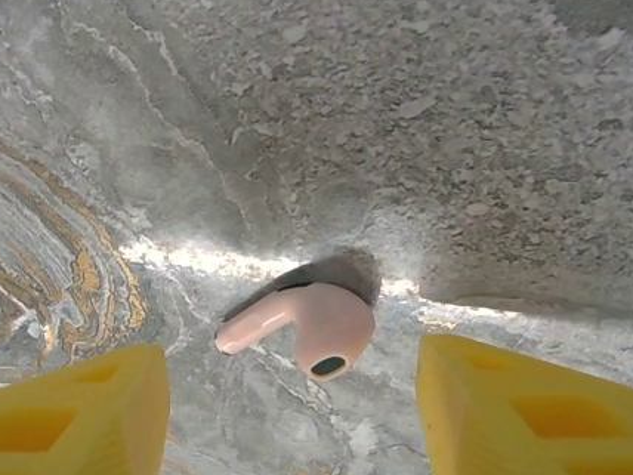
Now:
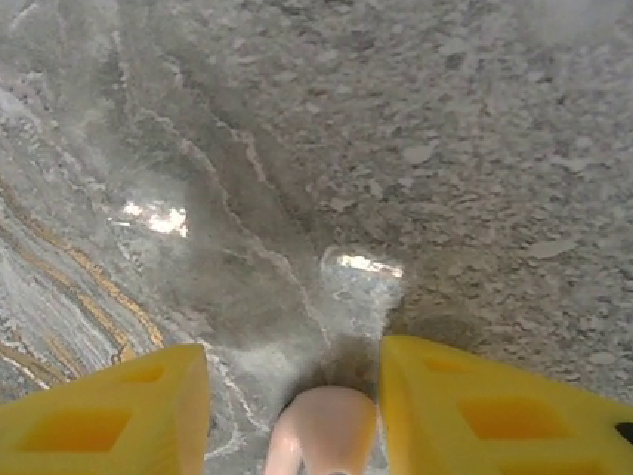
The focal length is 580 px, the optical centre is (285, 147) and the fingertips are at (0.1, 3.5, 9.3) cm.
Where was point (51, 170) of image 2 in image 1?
[7, 88]
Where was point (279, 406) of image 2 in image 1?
[215, 295]
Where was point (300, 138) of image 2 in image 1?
[200, 31]
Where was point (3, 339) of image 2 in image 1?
out of view
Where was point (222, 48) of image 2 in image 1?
out of view
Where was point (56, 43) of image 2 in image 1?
out of view
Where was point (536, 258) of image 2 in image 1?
[405, 118]
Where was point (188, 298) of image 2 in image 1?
[128, 195]
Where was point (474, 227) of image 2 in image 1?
[349, 95]
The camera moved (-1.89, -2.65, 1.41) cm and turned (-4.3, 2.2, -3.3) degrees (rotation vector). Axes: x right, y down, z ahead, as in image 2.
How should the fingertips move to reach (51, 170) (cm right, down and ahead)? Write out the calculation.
Same point in image 1: (7, 88)
Lens distortion: small
Corrected for the turn = (7, 88) rotated by (4.3, -2.2, 3.3) degrees = (-19, 25)
Shift in y = 25 - 170 = -145 px
Pixels from centre = 25 - 147 = -122 px
Depth = (focal length * move down - pixels from centre * move ahead) / shift = (580 * (-2.65) - (-122) * 1.41) / (-145) = (-1537 - (-172.02)) / (-145) = -1364.98 / (-145) = 9.4 cm
Right of the camera = (x - centre x) * depth / focal length = (51 - 285) * 9.4 / 580 = -3.8 cm
Down from the camera = (y - centre y) * depth / focal length = (170 - 147) * 9.4 / 580 = 0.4 cm
Offset = (right, down, depth) - fingertips = (-3.8, 0.4, 9.4) - (0.1, 3.5, 9.3) = (-3.9, -3.1, 0.1) cm
Between the fingers? no
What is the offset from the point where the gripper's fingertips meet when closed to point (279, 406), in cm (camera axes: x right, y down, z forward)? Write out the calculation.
Same point in image 1: (215, 295)
Lens distortion: small
Corrected for the turn = (215, 295) rotated by (4.3, -2.2, 3.3) degrees = (186, 245)
Shift in y = 245 - 406 = -161 px
Pixels from centre = 245 - 147 = 98 px
Depth = (focal length * move down - pixels from centre * move ahead) / shift = (580 * (-2.65) - 98 * 1.41) / (-161) = (-1537 - 138.18) / (-161) = -1675.18 / (-161) = 10.4 cm
Right of the camera = (x - centre x) * depth / focal length = (279 - 285) * 10.4 / 580 = -0.1 cm
Down from the camera = (y - centre y) * depth / focal length = (406 - 147) * 10.4 / 580 = 4.6 cm
Offset = (right, down, depth) - fingertips = (-0.1, 4.6, 10.4) - (0.1, 3.5, 9.3) = (-0.2, 1.1, 1.1) cm
Between the fingers? maybe
